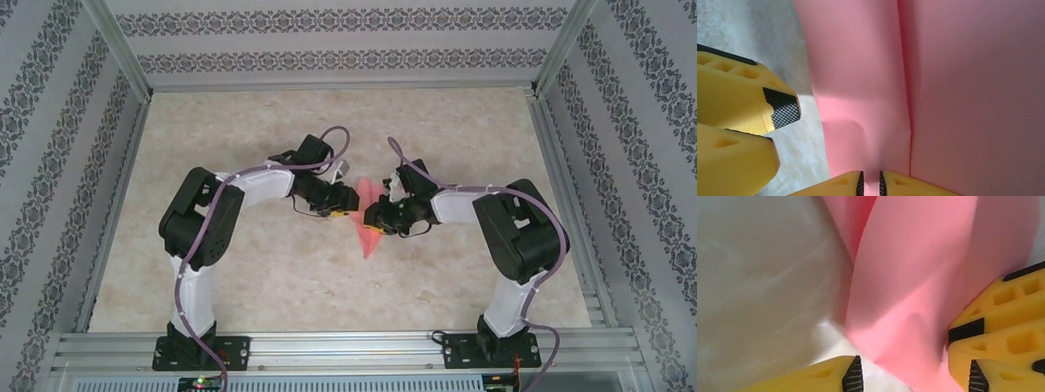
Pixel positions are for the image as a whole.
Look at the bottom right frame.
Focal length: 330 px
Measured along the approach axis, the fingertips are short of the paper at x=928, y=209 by 3.9 centimetres.
